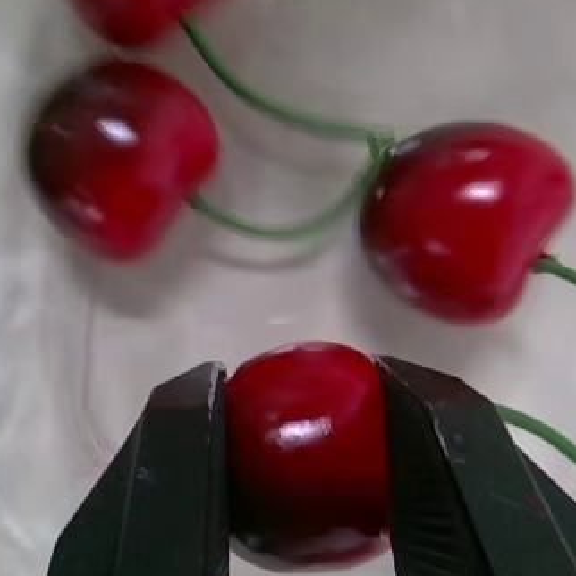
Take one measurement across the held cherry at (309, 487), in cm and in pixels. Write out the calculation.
Actual size: about 2.9 cm
Edge pixels: (303, 344), (313, 567)
Size in the image = sqrt((313 - 303)^2 + (567 - 344)^2) = 223 px
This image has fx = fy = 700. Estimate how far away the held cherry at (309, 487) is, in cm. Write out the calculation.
Depth = focal length * actual size / size in the image = 700 * 2.9 / 223 = 9.1 cm
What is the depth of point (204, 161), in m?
0.118
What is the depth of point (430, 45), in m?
0.126
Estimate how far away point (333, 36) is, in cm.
12.6
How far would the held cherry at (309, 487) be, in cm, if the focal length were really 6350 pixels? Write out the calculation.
Depth = focal length * actual size / size in the image = 6350 * 2.9 / 223 = 82.6 cm
